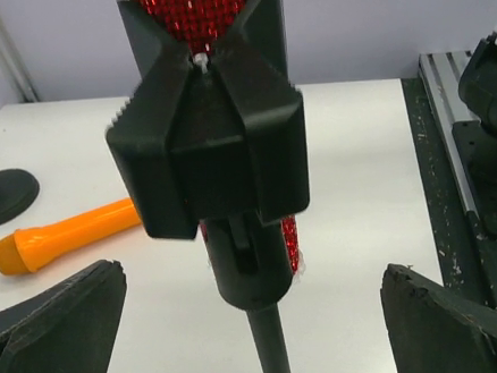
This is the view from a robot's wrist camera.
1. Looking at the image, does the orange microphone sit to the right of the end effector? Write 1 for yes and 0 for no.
0
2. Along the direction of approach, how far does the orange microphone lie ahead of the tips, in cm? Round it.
19 centimeters
